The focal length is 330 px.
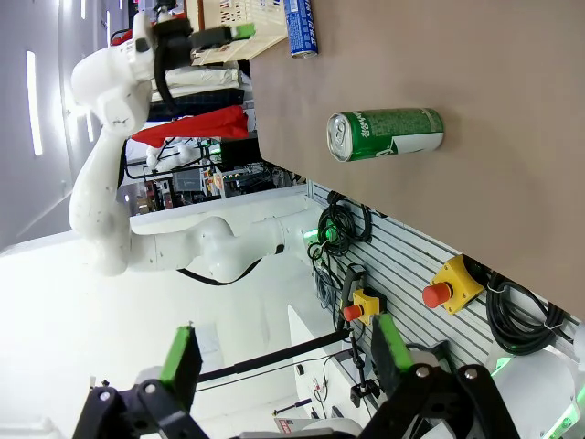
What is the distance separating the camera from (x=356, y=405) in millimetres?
826

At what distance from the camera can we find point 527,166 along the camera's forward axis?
25.2 centimetres

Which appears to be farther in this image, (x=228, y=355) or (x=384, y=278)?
(x=228, y=355)

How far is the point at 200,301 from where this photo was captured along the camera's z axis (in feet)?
6.592

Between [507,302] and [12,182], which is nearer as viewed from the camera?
[507,302]

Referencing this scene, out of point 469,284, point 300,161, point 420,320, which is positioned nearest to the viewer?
point 469,284

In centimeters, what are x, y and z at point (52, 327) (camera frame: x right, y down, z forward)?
(-158.6, 67.6, 169.0)

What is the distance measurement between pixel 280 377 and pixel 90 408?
2460 millimetres

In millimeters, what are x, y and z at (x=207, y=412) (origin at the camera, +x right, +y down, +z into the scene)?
(-645, 1430, 2189)

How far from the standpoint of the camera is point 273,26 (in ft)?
2.107

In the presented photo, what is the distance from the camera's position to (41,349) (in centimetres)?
168.5

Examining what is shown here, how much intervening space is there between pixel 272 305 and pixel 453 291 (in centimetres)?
179.8

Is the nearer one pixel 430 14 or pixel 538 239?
pixel 538 239

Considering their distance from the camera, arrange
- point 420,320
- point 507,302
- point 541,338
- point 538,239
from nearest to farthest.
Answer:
1. point 538,239
2. point 541,338
3. point 507,302
4. point 420,320

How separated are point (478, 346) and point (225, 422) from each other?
2380 millimetres

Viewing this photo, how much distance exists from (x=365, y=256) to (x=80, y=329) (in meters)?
1.912

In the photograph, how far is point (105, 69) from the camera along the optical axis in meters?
0.447

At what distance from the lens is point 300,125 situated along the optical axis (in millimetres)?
740

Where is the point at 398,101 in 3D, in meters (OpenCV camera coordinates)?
(0.146, -0.169, 0.411)

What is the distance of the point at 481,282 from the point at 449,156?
245 millimetres

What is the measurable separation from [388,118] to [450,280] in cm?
30.6

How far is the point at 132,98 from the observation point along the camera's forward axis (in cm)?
49.0

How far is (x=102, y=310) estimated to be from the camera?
179.6 centimetres
